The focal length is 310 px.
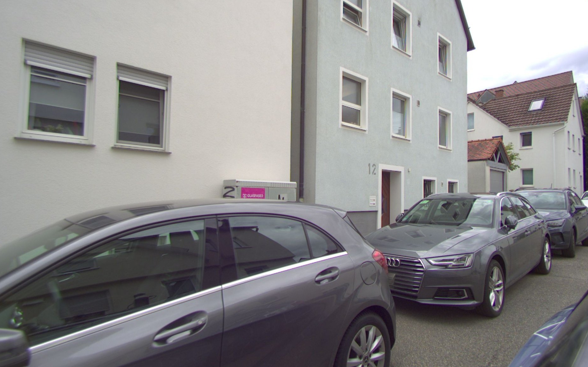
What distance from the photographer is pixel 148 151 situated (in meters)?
5.09

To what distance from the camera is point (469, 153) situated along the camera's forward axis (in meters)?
13.3

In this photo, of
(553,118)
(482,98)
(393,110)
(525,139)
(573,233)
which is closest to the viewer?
(573,233)

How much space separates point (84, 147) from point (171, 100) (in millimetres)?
1534

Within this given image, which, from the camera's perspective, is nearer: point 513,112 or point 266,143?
point 266,143

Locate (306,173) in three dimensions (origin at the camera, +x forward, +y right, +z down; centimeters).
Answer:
(784, 31, -24)

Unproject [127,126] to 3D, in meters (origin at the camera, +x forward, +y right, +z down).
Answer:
(5.10, -2.73, -0.89)

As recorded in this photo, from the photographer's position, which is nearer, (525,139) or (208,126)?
(208,126)

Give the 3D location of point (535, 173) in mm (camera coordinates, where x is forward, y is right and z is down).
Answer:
(21938, 16744, -682)

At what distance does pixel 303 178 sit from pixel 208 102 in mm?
2989

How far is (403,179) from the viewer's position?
32.9 feet

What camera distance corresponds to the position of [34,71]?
4403 mm

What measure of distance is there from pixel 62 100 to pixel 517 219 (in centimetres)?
670

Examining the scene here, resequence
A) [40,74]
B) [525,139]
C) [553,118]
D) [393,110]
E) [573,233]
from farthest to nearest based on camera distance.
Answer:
1. [525,139]
2. [553,118]
3. [393,110]
4. [573,233]
5. [40,74]

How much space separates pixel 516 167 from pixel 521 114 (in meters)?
5.27

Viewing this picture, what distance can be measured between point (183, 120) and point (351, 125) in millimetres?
4563

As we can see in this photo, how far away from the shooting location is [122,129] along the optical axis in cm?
504

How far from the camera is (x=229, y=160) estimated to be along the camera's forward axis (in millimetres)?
6057

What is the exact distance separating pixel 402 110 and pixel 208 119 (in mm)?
7251

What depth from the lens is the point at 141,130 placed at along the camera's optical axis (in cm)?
522

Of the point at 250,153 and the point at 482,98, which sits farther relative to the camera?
the point at 482,98

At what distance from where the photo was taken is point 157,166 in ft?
17.0

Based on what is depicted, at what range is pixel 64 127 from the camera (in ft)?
14.9
